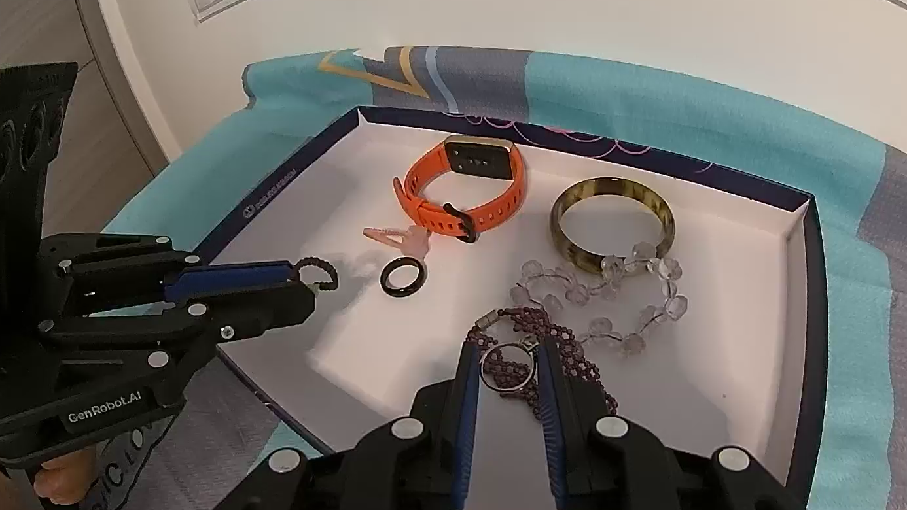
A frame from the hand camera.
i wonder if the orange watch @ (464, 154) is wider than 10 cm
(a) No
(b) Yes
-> a
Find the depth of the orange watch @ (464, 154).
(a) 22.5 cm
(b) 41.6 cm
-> a
